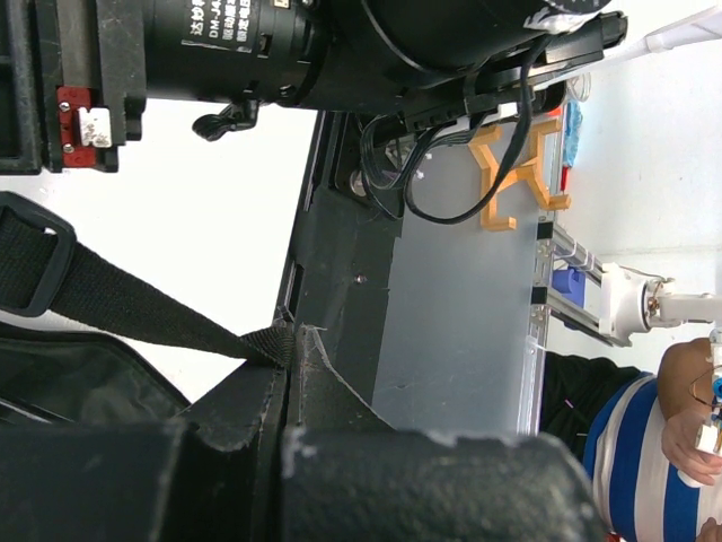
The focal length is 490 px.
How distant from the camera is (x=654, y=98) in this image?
2.434 m

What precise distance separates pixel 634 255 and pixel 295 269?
7.192ft

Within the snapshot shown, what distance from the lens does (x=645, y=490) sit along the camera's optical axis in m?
0.909

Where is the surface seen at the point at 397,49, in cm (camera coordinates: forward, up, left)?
(15.3, 6.8, -1.1)

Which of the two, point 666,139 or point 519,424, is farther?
point 666,139

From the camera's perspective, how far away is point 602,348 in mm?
1207

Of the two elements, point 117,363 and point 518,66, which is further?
point 117,363

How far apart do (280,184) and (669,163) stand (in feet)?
7.817

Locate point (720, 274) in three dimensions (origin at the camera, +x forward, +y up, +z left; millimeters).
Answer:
(2100, -17, -1439)

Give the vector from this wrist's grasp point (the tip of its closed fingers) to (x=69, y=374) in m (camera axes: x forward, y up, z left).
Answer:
(0.174, -0.054, 0.185)

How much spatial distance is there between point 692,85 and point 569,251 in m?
1.957

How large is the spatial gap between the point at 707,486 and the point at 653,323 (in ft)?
1.039

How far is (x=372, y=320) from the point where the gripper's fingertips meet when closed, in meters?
0.419

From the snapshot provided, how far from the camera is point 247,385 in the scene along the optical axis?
92 mm

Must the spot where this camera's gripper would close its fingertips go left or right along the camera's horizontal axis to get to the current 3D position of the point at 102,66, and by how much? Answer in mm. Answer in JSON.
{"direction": "left", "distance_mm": 47}

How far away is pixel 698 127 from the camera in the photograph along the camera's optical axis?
90.70 inches

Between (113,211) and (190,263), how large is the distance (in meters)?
0.074

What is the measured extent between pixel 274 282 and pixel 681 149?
8.023ft

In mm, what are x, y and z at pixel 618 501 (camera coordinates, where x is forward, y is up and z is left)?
(939, -426, -473)

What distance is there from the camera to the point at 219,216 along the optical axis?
0.420 m

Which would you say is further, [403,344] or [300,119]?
[403,344]

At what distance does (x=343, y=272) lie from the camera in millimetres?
533

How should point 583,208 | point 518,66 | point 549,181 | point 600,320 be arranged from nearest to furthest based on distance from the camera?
point 518,66
point 549,181
point 600,320
point 583,208

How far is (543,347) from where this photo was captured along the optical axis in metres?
0.907

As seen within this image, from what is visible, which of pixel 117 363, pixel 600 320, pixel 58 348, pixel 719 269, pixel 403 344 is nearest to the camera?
pixel 58 348

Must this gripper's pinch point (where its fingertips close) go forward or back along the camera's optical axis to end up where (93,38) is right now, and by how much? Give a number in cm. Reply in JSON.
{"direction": "back", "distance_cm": 2.8}

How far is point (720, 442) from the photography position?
32.41 inches
